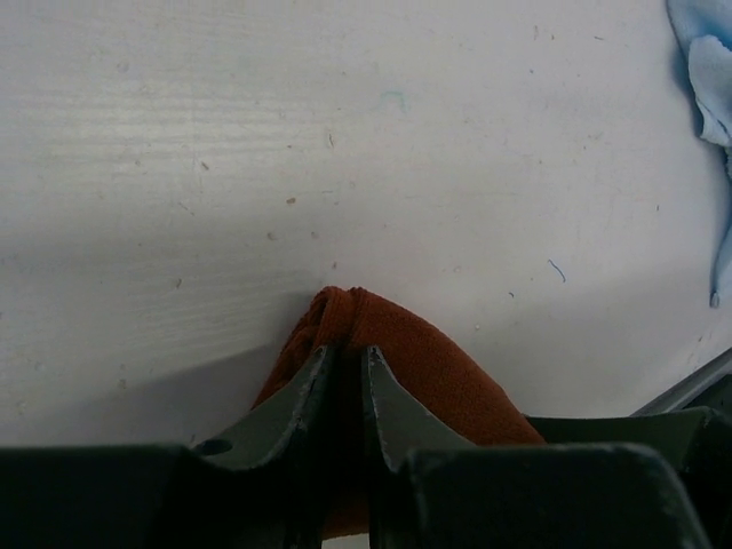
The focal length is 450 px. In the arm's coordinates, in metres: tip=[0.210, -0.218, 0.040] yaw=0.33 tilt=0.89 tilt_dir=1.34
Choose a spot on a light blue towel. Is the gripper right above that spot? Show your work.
Light blue towel: at (702, 22)
Going straight down, the gripper lands at: (348, 351)
Gap right in the picture ≈ 0.301 m
Gap up in the picture ≈ 0.184 m
Picture right, in the arm's axes = (cos(yaw), sin(yaw)) = (cos(0.33), sin(0.33)) = (0.946, 0.324)
Picture up, in the arm's axes = (-sin(yaw), cos(yaw)) = (-0.324, 0.946)
Move = gap right * picture right + gap up * picture up = 0.301 * (0.946, 0.324) + 0.184 * (-0.324, 0.946) = (0.225, 0.272) m
Target = tip + move = (0.210, -0.218) + (0.225, 0.272) = (0.435, 0.054) m
Distance to move = sqrt(0.225^2 + 0.272^2) = 0.353 m
Lined up (within 0.02 m)? 0.353 >= 0.02, so no
